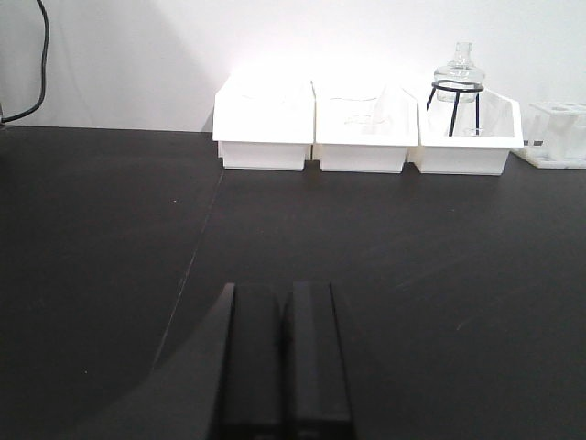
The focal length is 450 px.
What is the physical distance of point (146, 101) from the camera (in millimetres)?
867

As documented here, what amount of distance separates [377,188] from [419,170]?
0.107 meters

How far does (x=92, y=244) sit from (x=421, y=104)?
50.4 cm

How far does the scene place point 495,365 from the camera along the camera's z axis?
341 millimetres

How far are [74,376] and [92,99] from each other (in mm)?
665

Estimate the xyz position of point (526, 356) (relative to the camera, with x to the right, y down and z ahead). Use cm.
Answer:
(18.9, 12.0, 35.1)

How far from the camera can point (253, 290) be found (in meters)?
0.113

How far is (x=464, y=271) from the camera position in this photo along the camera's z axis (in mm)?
458

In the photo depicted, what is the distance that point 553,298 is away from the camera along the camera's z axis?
1.382ft

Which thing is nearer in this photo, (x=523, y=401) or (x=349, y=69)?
(x=523, y=401)

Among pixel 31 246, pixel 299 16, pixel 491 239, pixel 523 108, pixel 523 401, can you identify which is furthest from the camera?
pixel 523 108

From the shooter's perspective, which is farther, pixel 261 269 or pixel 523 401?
pixel 261 269

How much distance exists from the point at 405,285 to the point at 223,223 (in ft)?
0.728

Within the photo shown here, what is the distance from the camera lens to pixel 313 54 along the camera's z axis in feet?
2.719

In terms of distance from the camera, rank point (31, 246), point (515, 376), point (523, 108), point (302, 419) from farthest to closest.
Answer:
point (523, 108)
point (31, 246)
point (515, 376)
point (302, 419)

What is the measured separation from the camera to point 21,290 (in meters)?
0.409

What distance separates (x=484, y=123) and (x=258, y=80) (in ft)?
1.324

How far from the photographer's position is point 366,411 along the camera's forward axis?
71 mm

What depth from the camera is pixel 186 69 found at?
841 mm

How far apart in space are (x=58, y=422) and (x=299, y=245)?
27.9 centimetres

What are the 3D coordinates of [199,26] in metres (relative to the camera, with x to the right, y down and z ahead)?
(-0.144, -0.309, 0.808)

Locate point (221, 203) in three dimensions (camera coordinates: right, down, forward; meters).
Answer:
(-0.078, 0.005, 0.589)

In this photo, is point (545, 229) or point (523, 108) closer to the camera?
point (545, 229)
